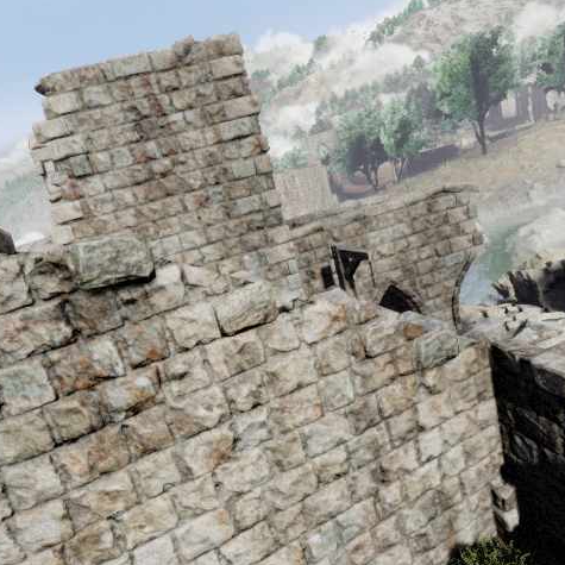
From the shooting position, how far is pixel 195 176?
27.6 ft

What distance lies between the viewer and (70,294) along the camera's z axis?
3582mm

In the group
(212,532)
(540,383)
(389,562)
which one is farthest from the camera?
(389,562)

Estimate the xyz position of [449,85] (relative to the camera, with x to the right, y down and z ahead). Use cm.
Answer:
(1703, -2029, 3967)

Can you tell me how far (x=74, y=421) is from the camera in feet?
12.2

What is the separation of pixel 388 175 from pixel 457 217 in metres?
58.1

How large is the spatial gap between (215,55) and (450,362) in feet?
24.7

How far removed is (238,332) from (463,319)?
1262 cm

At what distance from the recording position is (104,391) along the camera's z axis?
3.79m

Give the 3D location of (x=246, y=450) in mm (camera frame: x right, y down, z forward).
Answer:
(-425, 1962, 4449)

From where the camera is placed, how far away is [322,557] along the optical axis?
504 cm

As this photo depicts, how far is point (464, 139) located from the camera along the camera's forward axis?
224ft

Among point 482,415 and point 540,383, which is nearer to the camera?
point 540,383

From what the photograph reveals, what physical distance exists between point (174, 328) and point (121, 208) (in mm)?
5283

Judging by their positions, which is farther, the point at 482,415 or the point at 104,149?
the point at 104,149

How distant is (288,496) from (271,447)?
2.37 ft

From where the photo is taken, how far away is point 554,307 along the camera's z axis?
492 inches

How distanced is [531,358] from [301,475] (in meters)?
3.43

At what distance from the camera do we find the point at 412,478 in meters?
5.49

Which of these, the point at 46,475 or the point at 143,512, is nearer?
the point at 46,475

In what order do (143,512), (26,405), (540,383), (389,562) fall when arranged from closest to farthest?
(26,405) → (143,512) → (540,383) → (389,562)

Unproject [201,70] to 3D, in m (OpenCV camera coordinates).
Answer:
(-1.74, -4.52, 8.06)

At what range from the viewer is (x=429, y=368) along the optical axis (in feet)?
17.2
